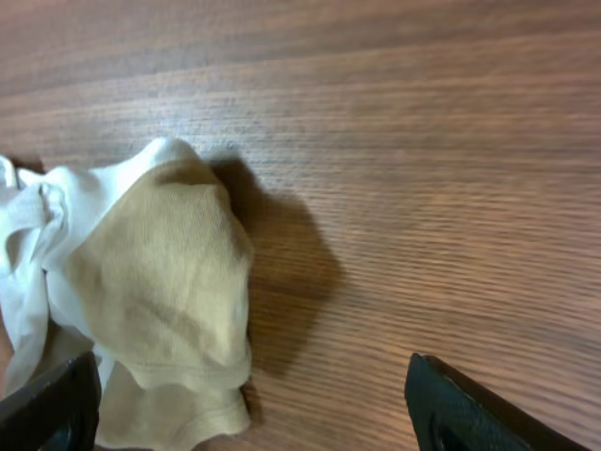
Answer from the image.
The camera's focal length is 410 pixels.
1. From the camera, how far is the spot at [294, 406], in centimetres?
In camera coordinates, the spot at [294, 406] has a depth of 17.3 centimetres.
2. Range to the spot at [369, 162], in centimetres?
Looking through the camera, the spot at [369, 162] is about 16.1 centimetres away.
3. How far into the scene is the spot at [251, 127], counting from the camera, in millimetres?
The spot at [251, 127] is at a depth of 181 millimetres.
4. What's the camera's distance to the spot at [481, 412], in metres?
The distance between the lens and the spot at [481, 412] is 0.069 metres.
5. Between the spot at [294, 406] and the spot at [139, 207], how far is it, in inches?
As the crow flies, the spot at [139, 207] to the spot at [294, 406] is 4.1 inches.
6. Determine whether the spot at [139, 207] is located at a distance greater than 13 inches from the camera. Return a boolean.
false
